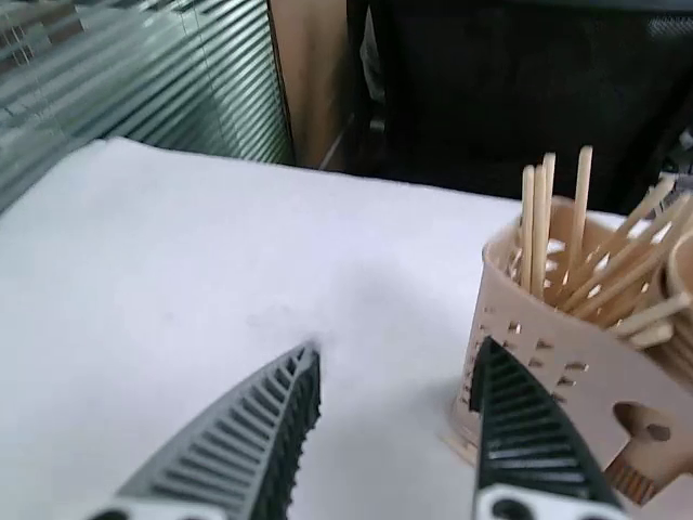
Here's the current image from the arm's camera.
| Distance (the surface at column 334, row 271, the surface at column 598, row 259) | 9.6 inches |
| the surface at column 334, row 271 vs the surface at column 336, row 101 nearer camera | the surface at column 334, row 271 |
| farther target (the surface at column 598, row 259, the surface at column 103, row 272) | the surface at column 103, row 272 |
